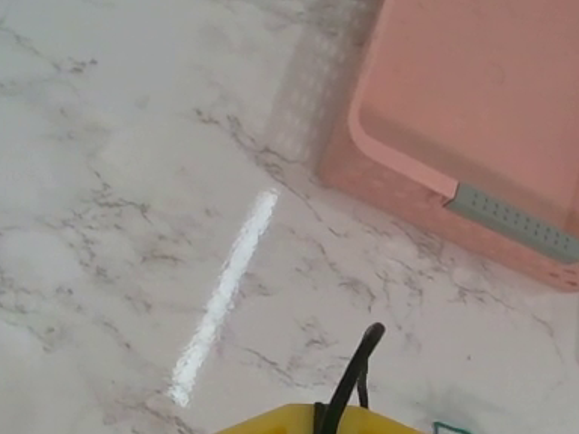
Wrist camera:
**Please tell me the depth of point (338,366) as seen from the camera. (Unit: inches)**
Roughly 13.3 inches from the viewpoint.

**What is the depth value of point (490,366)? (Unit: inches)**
It's about 14.2 inches away.

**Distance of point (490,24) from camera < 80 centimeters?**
Yep

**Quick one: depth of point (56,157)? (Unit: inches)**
Somewhere near 13.1 inches.

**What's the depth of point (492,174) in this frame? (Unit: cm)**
About 39.6 centimeters.

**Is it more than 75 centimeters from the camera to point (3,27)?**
Nope

